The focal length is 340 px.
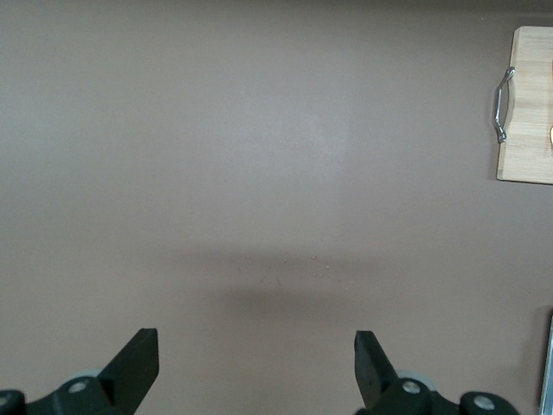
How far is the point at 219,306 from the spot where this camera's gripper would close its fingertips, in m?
0.44

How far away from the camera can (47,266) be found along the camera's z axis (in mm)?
588

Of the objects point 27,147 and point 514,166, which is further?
point 27,147

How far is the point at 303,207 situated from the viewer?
0.56 metres

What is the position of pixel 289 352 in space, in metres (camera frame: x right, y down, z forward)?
(0.017, 0.246, 0.583)

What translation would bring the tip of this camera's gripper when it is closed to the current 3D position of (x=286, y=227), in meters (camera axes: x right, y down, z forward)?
(0.022, -0.034, 0.401)

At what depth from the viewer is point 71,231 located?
1.904 ft

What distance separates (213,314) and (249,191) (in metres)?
0.22

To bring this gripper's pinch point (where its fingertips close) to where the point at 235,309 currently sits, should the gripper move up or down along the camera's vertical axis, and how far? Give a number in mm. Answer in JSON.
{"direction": "down", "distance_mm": 107}

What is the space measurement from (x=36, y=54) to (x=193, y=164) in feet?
1.05

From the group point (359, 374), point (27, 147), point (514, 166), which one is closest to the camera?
point (359, 374)

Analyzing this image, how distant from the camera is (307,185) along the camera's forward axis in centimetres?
55.8

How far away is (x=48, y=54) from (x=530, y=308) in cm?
91.5

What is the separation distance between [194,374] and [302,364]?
0.635 feet

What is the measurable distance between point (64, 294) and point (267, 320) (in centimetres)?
36.4

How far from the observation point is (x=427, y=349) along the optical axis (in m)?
0.57

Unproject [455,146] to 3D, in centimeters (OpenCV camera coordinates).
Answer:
(28.8, -10.6, 54.3)

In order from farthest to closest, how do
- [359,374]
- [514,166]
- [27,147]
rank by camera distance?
[27,147] → [514,166] → [359,374]

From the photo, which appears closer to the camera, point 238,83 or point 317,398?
point 238,83

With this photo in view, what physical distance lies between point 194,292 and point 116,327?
158 millimetres

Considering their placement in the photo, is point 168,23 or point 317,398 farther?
point 317,398

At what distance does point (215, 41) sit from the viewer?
0.54 m

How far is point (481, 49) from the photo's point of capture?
529 mm

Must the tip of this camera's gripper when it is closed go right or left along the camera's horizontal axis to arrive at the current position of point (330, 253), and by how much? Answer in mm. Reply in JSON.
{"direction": "right", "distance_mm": 97}

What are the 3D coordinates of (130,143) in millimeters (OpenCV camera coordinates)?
(-250, -115, 563)

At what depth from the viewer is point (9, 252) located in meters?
0.59

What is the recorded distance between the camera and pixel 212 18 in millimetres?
540
